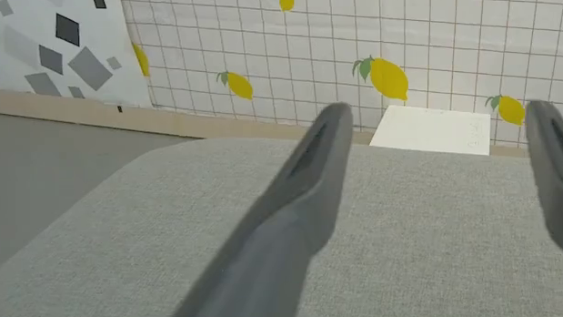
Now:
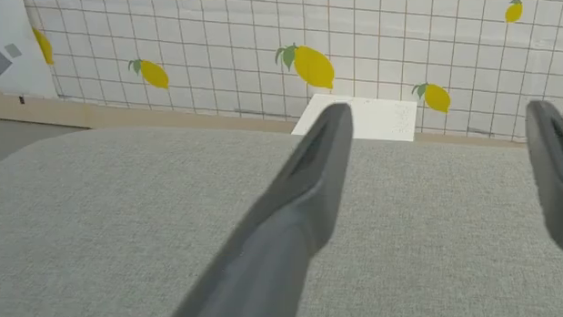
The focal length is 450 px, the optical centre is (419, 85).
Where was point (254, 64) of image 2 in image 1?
[332, 76]
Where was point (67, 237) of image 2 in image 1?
[195, 243]
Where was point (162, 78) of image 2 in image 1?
[247, 89]
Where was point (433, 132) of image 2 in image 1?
[507, 145]
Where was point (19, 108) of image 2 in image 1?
[117, 116]
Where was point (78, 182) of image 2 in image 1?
[197, 190]
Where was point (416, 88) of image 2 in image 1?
[489, 100]
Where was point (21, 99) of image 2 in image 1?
[119, 108]
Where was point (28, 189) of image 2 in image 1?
[153, 196]
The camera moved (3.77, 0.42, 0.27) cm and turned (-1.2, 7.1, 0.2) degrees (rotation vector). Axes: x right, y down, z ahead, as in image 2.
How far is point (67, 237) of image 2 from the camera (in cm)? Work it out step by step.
In image 1: (195, 243)
Lens distortion: too large to triangulate
Estimated depth ~ 28.3 cm
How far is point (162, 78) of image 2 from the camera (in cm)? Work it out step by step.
In image 1: (247, 89)
Lens distortion: small
With the camera's turn undone = (247, 89) rotated by (1.2, -7.1, -0.2) degrees = (180, 80)
Disparity in x = 180 - 162 = 18 px
Pixels from centre = 180 - 419 = -239 px
Depth = (focal length * move right - pixels from centre * move ahead) / disparity = (450 * 3.77 - (-239) * 0.27) / 18 = (1696.5 - (-64.53)) / 18 = 1761.03 / 18 = 97.8 cm
